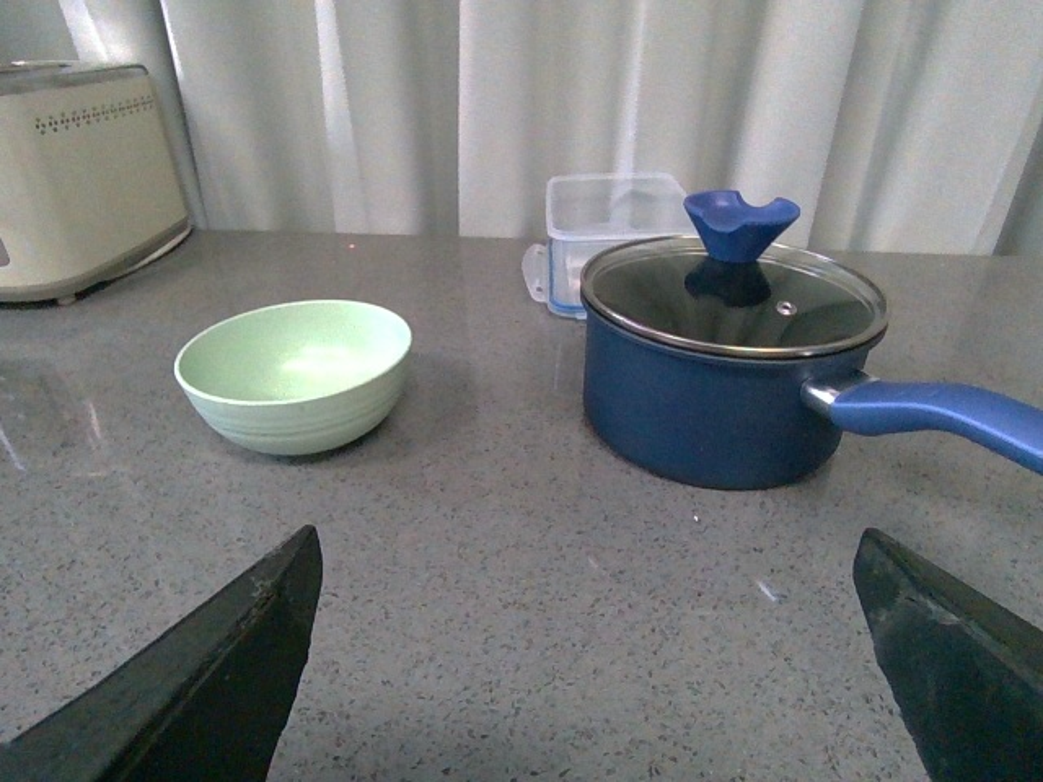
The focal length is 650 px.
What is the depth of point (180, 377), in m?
0.35
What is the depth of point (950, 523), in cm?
33.1
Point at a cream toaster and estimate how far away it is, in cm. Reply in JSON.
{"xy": [92, 199], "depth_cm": 58.7}
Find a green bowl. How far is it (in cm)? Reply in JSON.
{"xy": [295, 378], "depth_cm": 43.4}
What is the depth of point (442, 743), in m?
0.23
